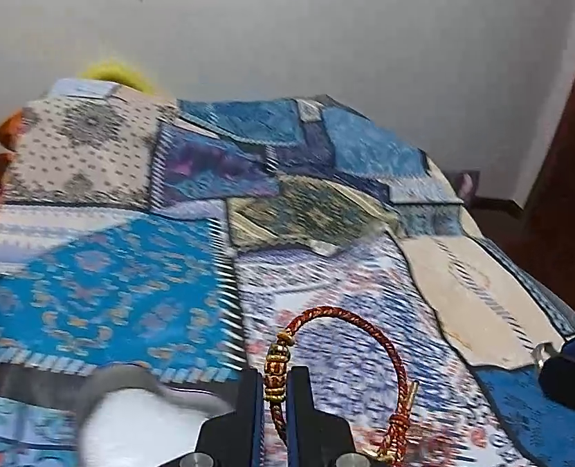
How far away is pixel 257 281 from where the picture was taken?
14.95 inches

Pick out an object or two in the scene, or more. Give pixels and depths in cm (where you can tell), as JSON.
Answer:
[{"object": "patchwork bedspread", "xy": [151, 279], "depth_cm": 36.1}, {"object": "red braided bracelet", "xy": [349, 376]}]

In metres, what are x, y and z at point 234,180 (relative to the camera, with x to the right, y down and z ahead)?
(-0.089, -0.089, 0.711)

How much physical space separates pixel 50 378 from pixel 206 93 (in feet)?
4.503

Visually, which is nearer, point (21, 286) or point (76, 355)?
point (76, 355)

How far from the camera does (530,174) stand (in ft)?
6.926

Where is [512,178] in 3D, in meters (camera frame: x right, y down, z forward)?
(1.265, -0.336, 2.155)

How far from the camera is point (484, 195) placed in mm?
2165

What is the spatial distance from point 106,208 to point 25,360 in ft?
1.085

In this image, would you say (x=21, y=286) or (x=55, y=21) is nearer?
(x=21, y=286)

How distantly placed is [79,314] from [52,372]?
62 mm

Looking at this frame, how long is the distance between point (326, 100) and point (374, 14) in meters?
0.789

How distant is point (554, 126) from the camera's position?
190.8cm

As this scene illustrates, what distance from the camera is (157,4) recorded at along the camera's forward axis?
1236mm

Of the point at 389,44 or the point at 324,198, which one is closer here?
the point at 324,198

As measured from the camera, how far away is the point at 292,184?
59.3 centimetres

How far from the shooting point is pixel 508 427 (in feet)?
0.787

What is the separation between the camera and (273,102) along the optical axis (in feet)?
2.994
